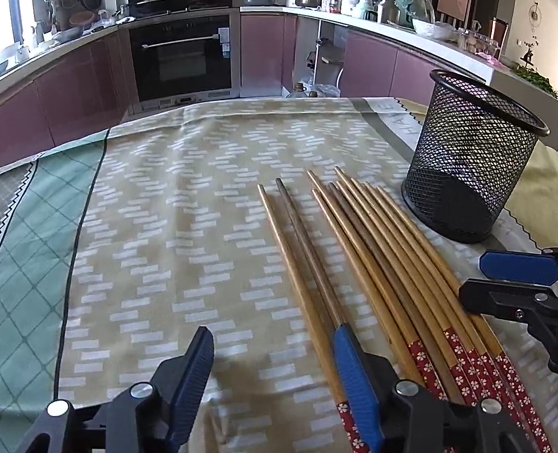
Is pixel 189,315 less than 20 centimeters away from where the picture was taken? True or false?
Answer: True
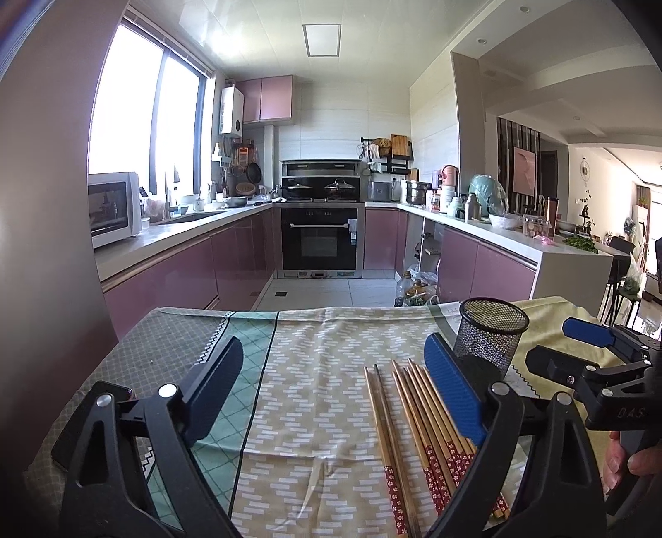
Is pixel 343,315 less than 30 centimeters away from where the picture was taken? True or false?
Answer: False
